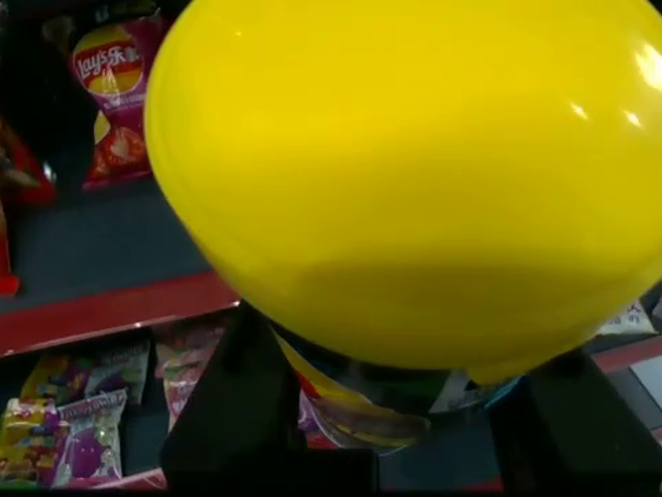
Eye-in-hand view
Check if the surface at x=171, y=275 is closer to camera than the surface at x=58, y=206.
yes
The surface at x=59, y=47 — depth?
51.2cm
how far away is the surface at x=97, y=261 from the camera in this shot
44.9cm
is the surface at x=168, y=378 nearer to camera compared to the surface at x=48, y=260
no
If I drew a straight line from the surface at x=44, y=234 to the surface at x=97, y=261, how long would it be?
9.1cm
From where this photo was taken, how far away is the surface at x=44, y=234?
49.0cm
